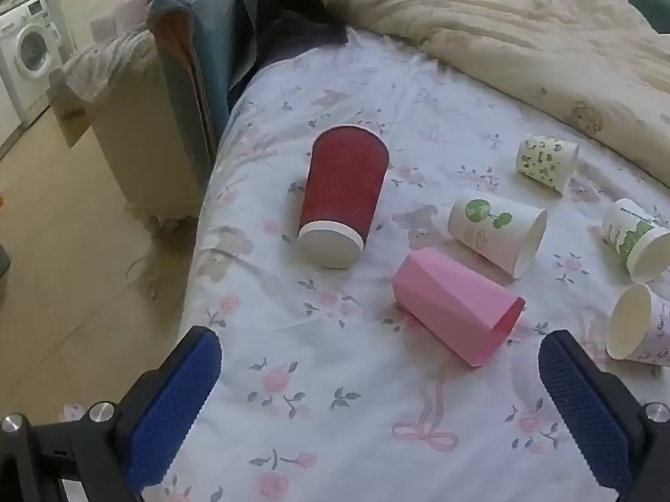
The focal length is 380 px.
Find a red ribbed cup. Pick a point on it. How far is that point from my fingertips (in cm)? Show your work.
Where the fingertips would meet: at (377, 322), depth ≈ 13.1 cm
Red ribbed cup: at (342, 197), depth ≈ 33.8 cm
Ahead = object depth - fingertip depth = 33.8 - 13.1 = 20.7 cm
Right of the fingertips ≈ -3.2 cm
Down from the fingertips ≈ -5.8 cm
Total distance = √(ahead² + right² + down²) = √(20.7² + (-3.2)² + (-5.8)²) = 21.7 cm
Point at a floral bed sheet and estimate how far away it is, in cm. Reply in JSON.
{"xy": [352, 442], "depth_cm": 23.1}
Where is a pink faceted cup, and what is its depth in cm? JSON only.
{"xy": [455, 304], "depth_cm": 26.5}
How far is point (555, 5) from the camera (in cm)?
93.5
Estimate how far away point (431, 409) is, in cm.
25.6
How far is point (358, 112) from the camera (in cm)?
53.2
